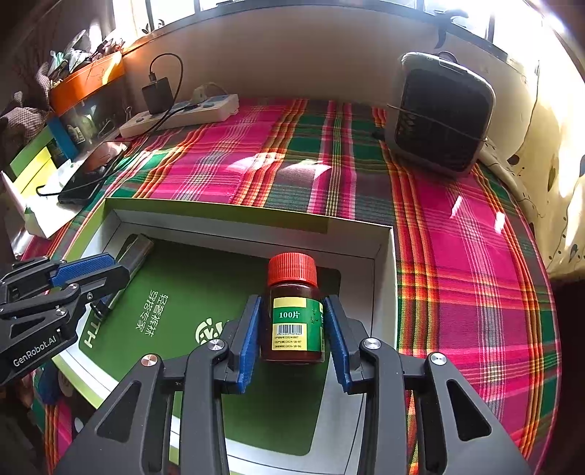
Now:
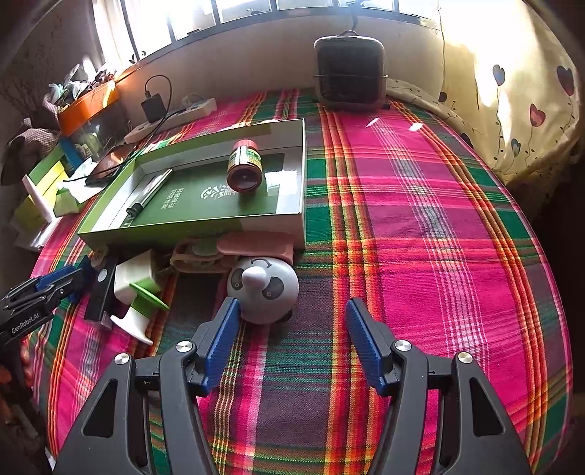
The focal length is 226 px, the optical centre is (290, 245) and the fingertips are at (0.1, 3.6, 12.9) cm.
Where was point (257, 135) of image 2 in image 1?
[303, 229]
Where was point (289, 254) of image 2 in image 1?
out of view
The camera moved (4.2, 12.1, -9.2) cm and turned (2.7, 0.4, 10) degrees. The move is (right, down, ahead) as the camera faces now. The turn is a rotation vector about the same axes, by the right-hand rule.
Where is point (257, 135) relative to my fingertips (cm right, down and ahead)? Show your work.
Match in image 1: (303, 229)
Lens distortion: too large to triangulate
Depth by eye ≈ 23.3 cm
Right of the camera ≈ -3.8 cm
Down from the camera ≈ -12.6 cm
From the fingertips = (right, down, depth) - fingertips = (-3.8, -12.6, 23.3) - (0.1, 3.6, 12.9) = (-3.9, -16.2, 10.4) cm
Would closing now pinch that exact spot? no
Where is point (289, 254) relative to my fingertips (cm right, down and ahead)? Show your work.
Match in image 1: out of view, so can't triangulate
Depth by eye ≈ 13.6 cm
Right of the camera = (x - centre x) · depth / focal length = (289 - 290) · 13.6 / 226 = -0.1 cm
Down from the camera = (y - centre y) · depth / focal length = (254 - 245) · 13.6 / 226 = 0.5 cm
From the fingertips = (right, down, depth) - fingertips = (-0.1, 0.5, 13.6) - (0.1, 3.6, 12.9) = (-0.2, -3.1, 0.7) cm
Would closing now pinch that exact spot? no
